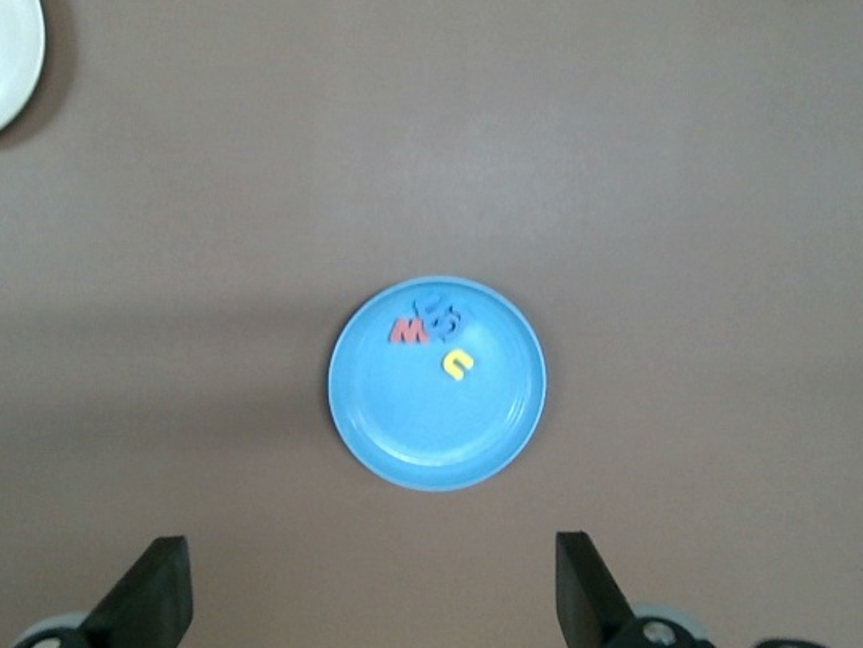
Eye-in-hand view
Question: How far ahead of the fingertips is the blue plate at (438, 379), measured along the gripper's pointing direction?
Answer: About 41.4 centimeters.

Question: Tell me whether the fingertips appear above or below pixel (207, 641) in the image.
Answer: Above.

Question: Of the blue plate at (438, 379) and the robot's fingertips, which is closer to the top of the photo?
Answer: The blue plate at (438, 379).

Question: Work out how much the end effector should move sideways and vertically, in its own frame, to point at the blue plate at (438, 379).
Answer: Right 3.6 centimeters and down 4.7 centimeters.

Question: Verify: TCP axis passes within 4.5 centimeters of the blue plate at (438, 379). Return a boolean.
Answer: False

